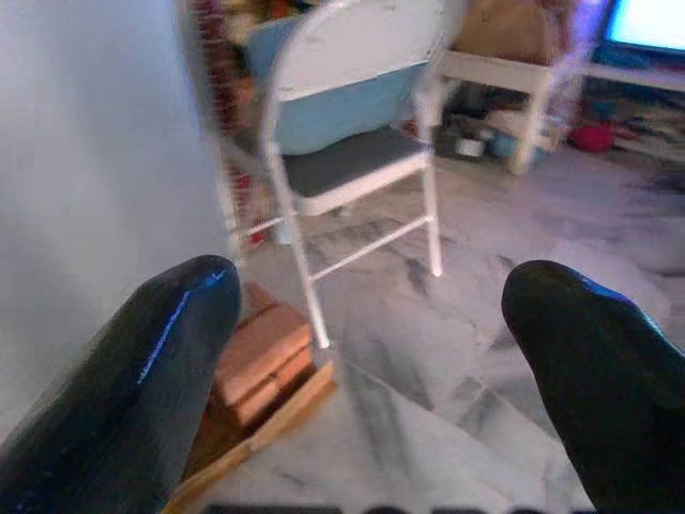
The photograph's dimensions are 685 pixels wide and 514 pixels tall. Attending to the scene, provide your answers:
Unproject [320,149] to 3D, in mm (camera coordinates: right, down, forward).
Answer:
(-59, -246, 999)

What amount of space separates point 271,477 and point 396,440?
0.839 feet

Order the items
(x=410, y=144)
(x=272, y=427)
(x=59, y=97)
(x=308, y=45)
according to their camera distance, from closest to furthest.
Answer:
(x=59, y=97) < (x=308, y=45) < (x=272, y=427) < (x=410, y=144)

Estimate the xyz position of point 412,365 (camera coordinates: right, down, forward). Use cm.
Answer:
(15.5, 25.4, 102.0)

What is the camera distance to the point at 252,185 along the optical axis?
38.87 inches

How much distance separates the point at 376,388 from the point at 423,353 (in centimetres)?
14.8

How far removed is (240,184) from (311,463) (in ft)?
2.504

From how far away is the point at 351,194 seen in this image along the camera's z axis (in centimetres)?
92.4

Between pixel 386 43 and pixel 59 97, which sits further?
pixel 386 43

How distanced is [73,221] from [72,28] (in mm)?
216

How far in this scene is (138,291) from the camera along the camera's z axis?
0.260 ft

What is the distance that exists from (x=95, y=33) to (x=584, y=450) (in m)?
0.596

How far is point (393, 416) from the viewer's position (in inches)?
36.38

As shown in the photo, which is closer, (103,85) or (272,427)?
(103,85)

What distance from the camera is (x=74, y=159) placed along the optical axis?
0.510m

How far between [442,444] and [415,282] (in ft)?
1.560

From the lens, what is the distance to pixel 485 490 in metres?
0.809

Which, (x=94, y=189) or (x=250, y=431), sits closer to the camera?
(x=94, y=189)

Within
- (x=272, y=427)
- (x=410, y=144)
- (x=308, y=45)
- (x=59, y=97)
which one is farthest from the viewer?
(x=410, y=144)

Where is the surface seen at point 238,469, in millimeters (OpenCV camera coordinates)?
(-210, 414, 847)

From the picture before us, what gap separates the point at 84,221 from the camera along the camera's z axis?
0.542 metres

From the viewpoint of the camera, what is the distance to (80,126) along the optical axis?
505 millimetres

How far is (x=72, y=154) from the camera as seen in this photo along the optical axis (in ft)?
1.664
